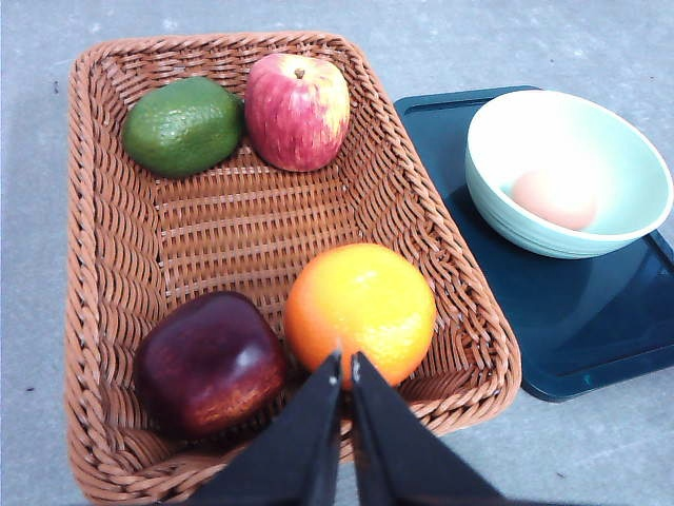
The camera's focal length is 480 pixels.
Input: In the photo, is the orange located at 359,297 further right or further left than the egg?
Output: left
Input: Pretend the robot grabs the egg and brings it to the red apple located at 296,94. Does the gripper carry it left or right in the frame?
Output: left
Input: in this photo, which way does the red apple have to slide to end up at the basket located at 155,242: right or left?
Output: left
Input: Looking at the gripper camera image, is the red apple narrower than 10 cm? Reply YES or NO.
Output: YES
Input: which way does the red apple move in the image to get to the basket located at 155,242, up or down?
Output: down
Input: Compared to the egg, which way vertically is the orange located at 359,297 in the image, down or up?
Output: down
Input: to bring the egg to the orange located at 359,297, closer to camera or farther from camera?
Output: closer
